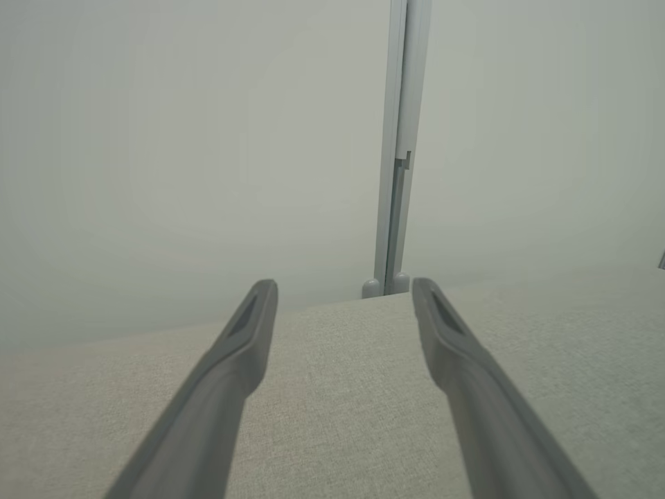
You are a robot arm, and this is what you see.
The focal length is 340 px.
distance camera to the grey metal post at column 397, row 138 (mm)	647
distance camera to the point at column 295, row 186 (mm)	609
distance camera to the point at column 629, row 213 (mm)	876
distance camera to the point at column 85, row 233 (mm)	533
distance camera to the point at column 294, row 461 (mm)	210
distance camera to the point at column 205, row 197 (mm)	569
